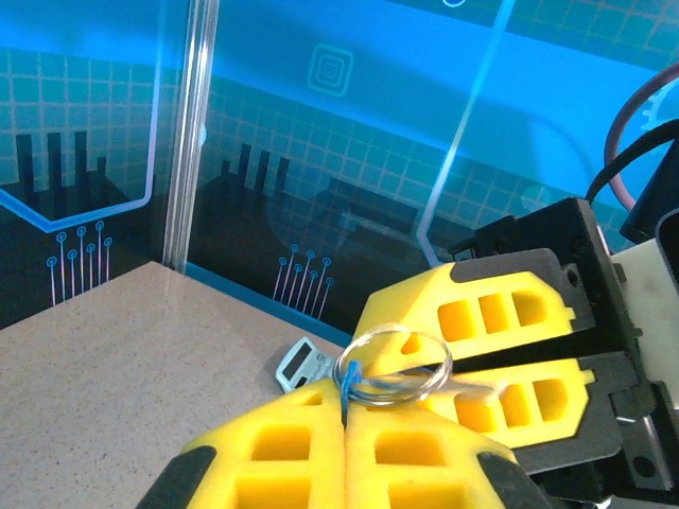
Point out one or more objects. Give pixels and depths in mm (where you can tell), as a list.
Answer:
- keys [349,375]: 91 mm
- keyring [395,366]

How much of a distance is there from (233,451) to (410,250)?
0.72 metres

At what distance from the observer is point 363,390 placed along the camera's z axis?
0.08 m

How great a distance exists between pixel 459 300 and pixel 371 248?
0.68 meters

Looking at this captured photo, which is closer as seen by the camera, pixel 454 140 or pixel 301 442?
pixel 301 442

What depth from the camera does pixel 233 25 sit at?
73.7 centimetres

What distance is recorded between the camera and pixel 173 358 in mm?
661

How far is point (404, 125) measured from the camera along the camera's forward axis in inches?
27.42

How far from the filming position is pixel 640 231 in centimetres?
18.3

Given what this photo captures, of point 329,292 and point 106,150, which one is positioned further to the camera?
point 329,292

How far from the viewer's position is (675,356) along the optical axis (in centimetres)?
12.2

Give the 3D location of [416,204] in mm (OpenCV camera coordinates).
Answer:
(137, -88, 734)

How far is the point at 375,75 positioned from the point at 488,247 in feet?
1.96

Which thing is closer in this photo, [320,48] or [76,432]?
[76,432]

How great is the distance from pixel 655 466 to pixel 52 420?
2.033 ft

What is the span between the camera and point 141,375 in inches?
24.18

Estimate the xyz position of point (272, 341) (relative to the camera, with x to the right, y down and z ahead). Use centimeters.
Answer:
(-12.5, 16.3, 76.6)

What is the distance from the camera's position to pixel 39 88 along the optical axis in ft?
1.79
